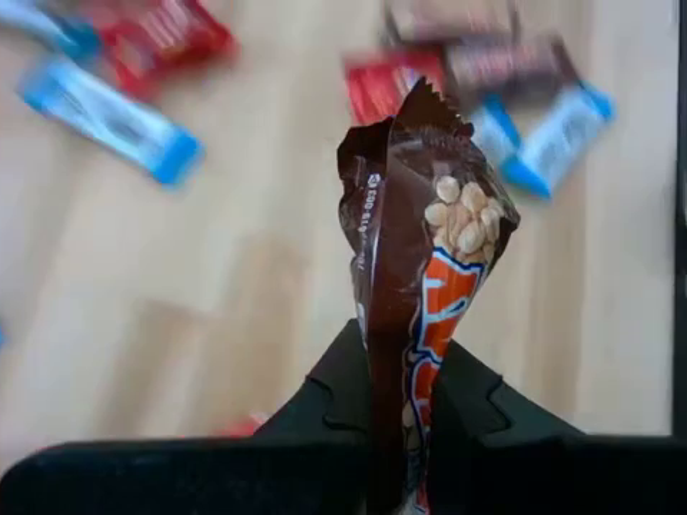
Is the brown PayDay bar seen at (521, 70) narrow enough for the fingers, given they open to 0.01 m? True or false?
False.
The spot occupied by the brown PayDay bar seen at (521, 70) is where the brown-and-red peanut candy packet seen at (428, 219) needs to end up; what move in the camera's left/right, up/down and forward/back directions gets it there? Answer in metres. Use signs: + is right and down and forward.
(0.098, -0.117, 0.222)
